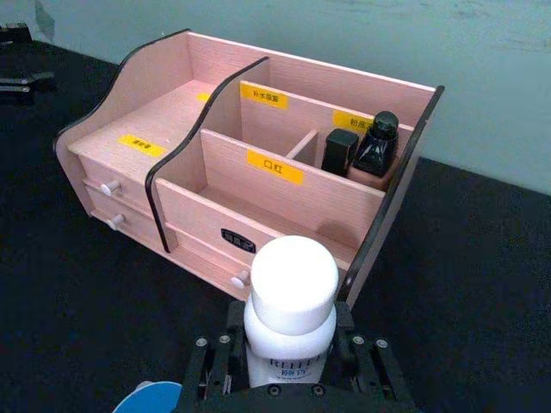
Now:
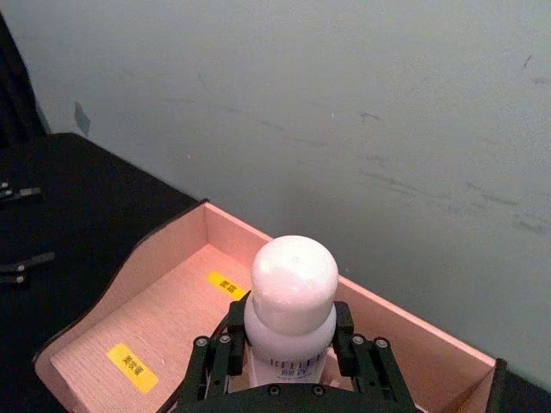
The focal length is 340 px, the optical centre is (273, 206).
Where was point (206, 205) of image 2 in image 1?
[188, 33]
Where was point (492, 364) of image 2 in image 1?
[433, 89]
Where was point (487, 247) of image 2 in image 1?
[434, 47]
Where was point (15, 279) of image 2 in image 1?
[21, 89]
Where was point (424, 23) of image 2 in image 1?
out of view
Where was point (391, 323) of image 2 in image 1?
[356, 87]
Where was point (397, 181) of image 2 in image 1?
[356, 0]
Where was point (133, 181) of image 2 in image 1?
[109, 73]
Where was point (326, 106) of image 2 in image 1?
out of view
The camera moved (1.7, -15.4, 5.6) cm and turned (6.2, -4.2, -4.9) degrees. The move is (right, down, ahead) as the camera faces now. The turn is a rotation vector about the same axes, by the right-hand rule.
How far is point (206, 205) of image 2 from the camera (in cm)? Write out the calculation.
Same point in image 1: (188, 33)
Lens distortion: small
Corrected for the turn = (188, 33) rotated by (-6.2, 4.2, 4.9) degrees = (230, 74)
Shift in y = 74 - 205 = -131 px
Pixels from centre = 74 - 206 = -132 px
Depth = (focal length * move down - pixels from centre * move ahead) / shift = (340 * (-15.4) - (-132) * 5.6) / (-131) = (-5236 - (-739.2)) / (-131) = -4496.8 / (-131) = 34.3 cm
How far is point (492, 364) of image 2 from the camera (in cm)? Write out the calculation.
Same point in image 1: (433, 89)
Lens distortion: small
Corrected for the turn = (433, 89) rotated by (-6.2, 4.2, 4.9) degrees = (467, 140)
Shift in y = 140 - 364 = -224 px
Pixels from centre = 140 - 206 = -66 px
Depth = (focal length * move down - pixels from centre * move ahead) / shift = (340 * (-15.4) - (-66) * 5.6) / (-224) = (-5236 - (-369.6)) / (-224) = -4866.4 / (-224) = 21.7 cm
